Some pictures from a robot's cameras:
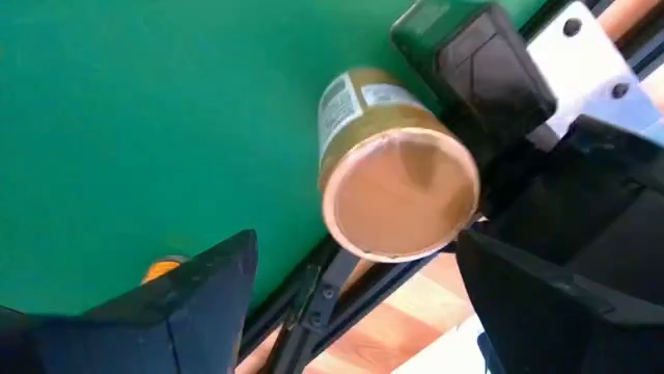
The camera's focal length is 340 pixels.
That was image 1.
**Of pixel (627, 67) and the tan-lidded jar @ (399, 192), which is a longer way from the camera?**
pixel (627, 67)

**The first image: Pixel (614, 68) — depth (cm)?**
18.6 cm

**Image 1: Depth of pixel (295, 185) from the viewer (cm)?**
24.1 cm

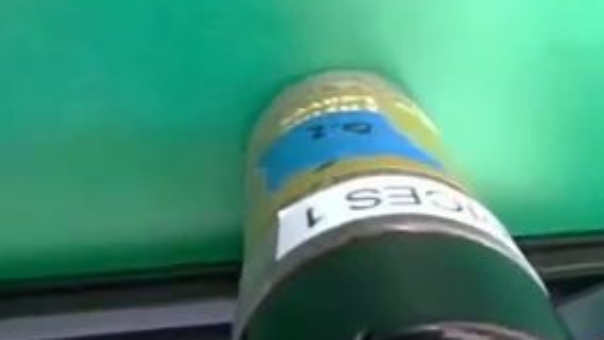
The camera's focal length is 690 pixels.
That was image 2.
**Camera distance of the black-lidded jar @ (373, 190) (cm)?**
9.0 cm

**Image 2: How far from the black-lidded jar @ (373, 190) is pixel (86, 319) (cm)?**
9.7 cm

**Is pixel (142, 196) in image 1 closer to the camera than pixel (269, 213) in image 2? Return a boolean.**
false

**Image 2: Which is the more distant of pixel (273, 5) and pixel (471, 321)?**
pixel (273, 5)

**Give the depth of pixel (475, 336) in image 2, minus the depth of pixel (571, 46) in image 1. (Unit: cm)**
-11.7 cm

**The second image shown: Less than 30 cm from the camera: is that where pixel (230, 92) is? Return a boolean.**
true

